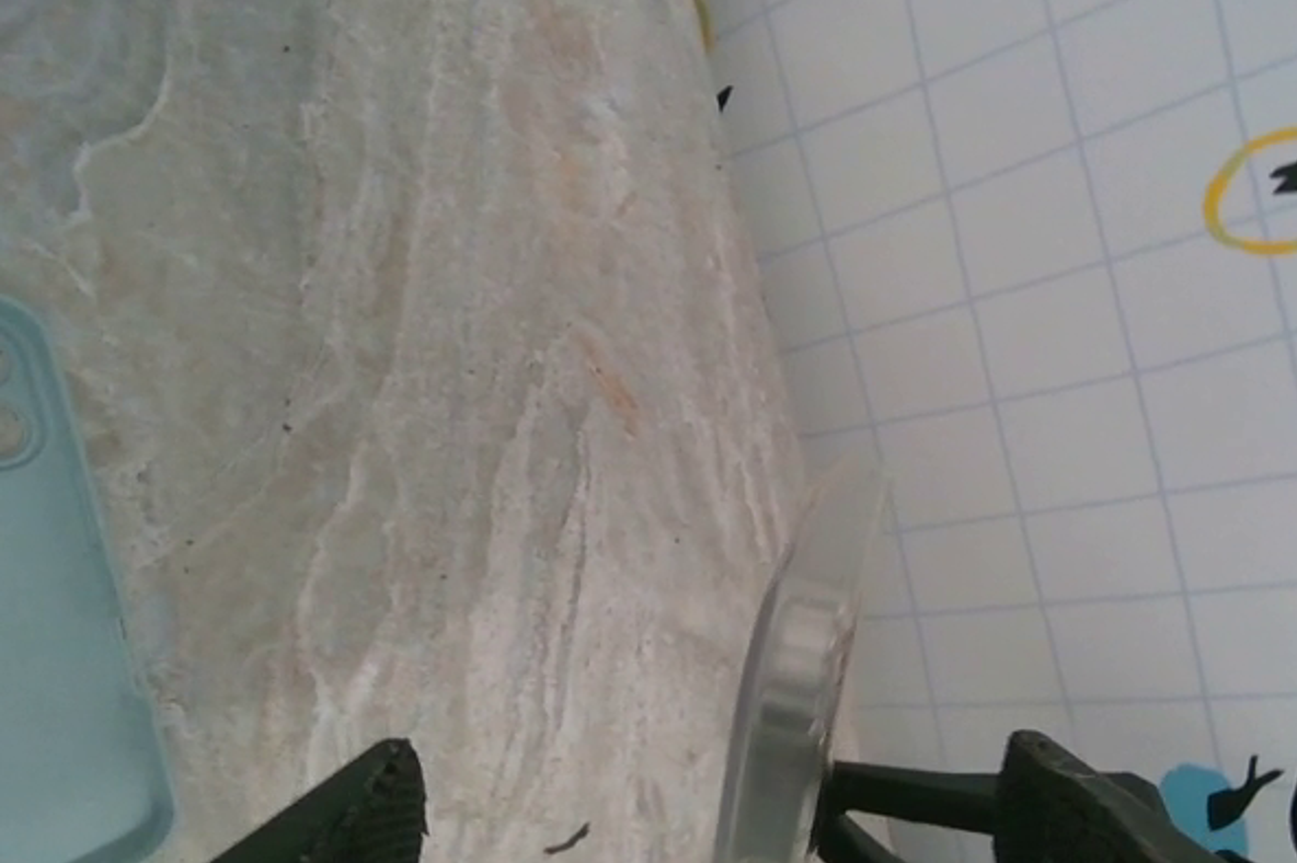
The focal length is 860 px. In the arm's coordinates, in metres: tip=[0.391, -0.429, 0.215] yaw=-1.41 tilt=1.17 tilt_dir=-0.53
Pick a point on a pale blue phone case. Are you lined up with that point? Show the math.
Pale blue phone case: at (84, 787)
Where the gripper would land, going straight down: (7, 775)
Offset right in the image ~ 0.017 m
Offset up in the image ~ -0.004 m
Image right, in the arm's axes = (cos(yaw), sin(yaw)) = (cos(-1.41), sin(-1.41)) = (0.160, -0.987)
Image up, in the arm's axes = (-sin(yaw), cos(yaw)) = (0.987, 0.160)
Move = offset right * image right + offset up * image up = 0.017 * (0.160, -0.987) + (-0.004) * (0.987, 0.160) = (-0.001, -0.017) m
New position = tip + move = (0.391, -0.429) + (-0.001, -0.017) = (0.390, -0.446) m
Distance to move = sqrt((-0.001)**2 + (-0.017)**2) = 0.017 m
Lined up (within 0.02 m)? 0.017 < 0.02, so yes
